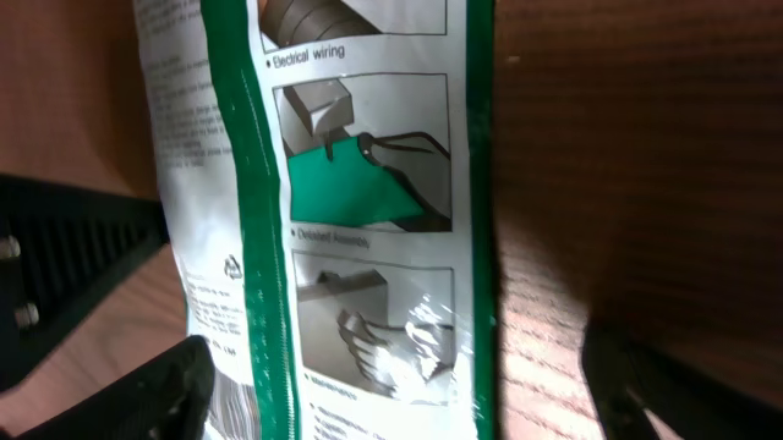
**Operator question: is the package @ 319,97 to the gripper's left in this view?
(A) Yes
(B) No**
A

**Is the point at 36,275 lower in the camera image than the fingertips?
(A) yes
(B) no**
B

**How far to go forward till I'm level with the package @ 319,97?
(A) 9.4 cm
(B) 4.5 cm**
B

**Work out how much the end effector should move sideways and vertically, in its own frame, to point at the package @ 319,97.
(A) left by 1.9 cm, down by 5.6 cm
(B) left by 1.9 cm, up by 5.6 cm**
B

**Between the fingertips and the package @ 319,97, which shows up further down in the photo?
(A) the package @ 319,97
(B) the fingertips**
B

